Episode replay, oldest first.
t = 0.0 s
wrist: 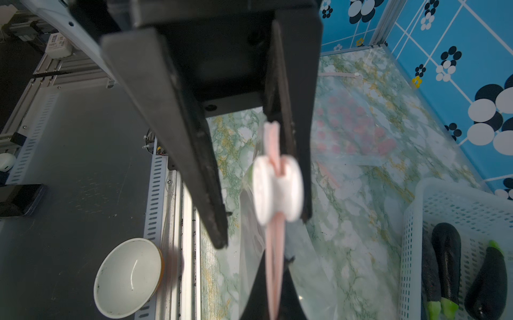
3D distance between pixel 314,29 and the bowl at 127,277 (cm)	51
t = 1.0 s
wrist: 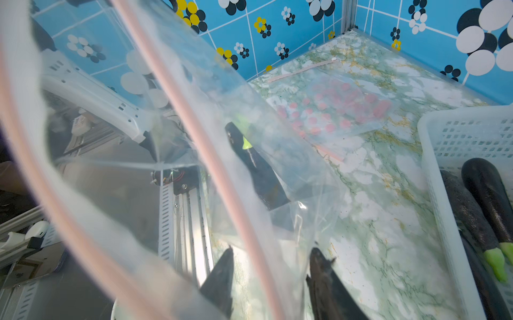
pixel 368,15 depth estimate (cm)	64
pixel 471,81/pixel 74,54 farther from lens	pixel 74,54
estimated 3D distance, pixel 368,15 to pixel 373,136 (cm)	48
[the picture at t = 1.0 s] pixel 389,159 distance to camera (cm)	40
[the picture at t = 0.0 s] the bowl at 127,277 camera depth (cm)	37
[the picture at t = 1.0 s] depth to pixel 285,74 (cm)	66
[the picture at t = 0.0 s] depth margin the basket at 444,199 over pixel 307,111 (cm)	29
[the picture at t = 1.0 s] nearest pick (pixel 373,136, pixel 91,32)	pixel 373,136
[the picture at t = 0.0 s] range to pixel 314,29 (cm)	7
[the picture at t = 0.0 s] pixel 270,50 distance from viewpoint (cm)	8
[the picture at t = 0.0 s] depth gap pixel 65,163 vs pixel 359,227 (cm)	7
